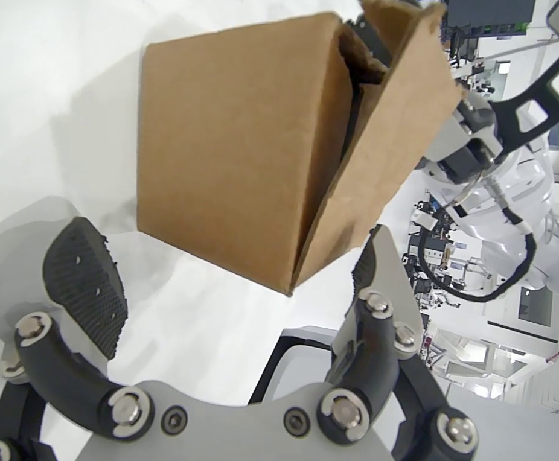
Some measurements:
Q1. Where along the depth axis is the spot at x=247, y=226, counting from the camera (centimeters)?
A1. 9.4

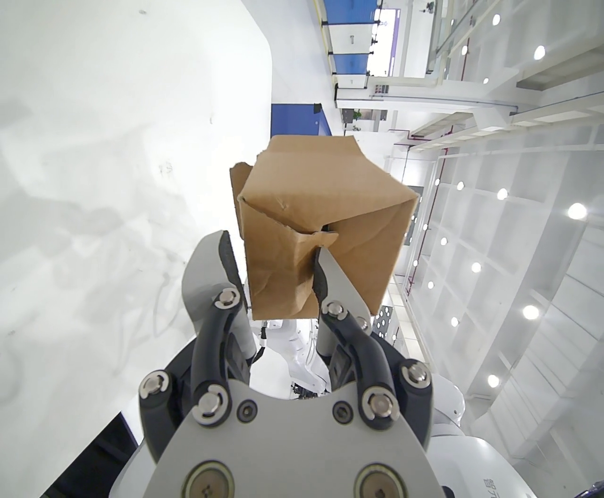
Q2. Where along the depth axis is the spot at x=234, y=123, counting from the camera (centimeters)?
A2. 43.6

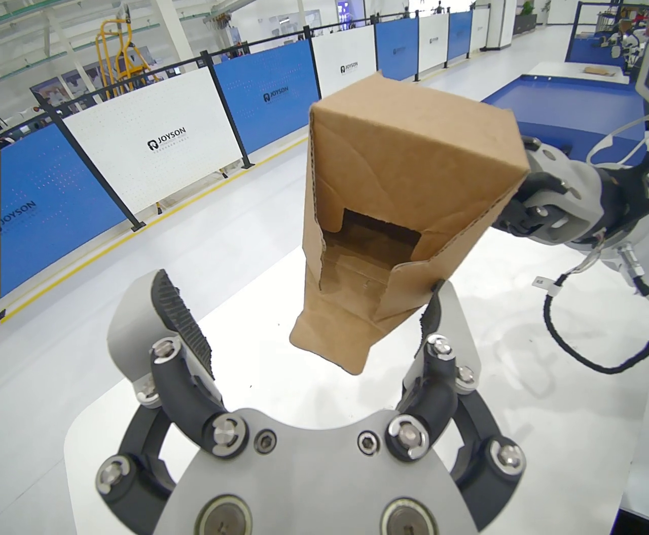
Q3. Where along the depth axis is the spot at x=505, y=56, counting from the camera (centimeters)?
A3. 408.9

